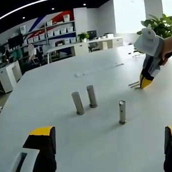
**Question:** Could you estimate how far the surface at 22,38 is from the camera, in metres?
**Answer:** 3.09

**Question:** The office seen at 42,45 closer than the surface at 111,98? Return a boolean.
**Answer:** False

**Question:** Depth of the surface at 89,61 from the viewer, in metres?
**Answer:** 0.79

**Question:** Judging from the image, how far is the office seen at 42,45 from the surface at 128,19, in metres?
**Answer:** 3.98

